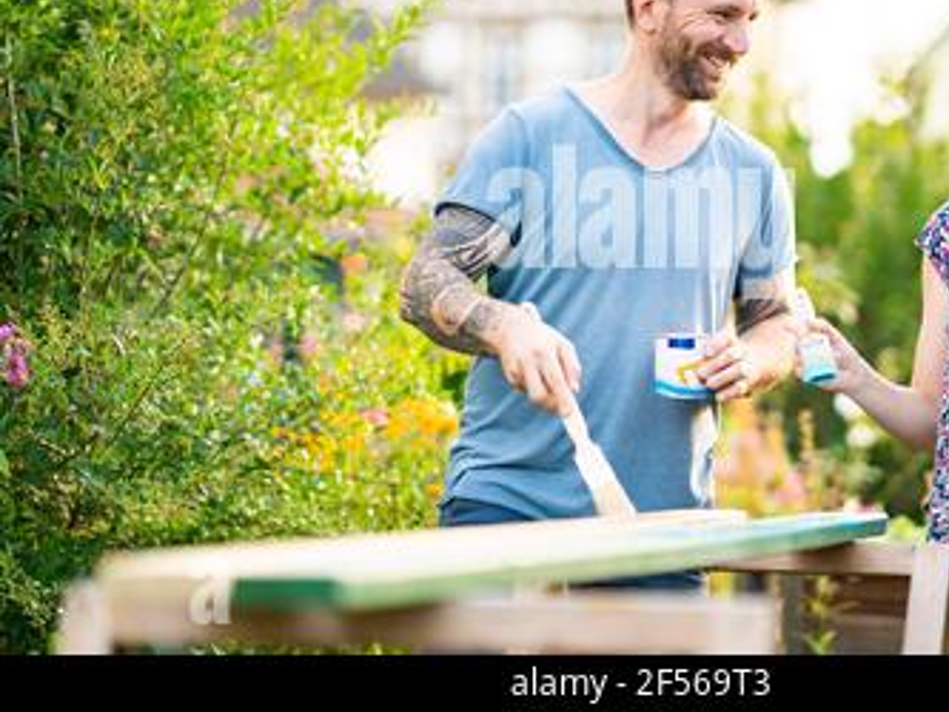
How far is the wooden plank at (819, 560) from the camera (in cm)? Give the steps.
Edge pixels: (720, 567), (912, 571)
Real size ≈ 29.6 cm
Size in the image = √((912 - 720)² + (571 - 567)²) = 192 px
Focal length ≈ 2680 px
Depth = focal length × real size / size in the image = 2680 × 29.6 / 192 = 413.2 cm
